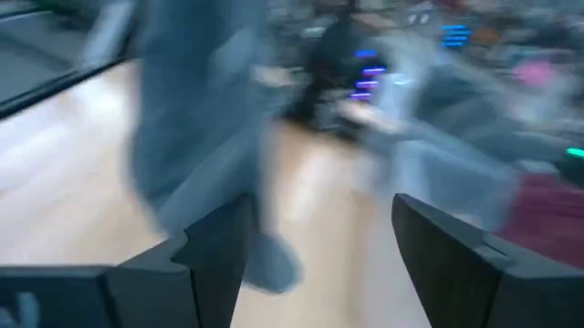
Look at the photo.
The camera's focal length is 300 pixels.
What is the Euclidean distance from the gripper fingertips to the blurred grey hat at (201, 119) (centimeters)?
5.9 cm
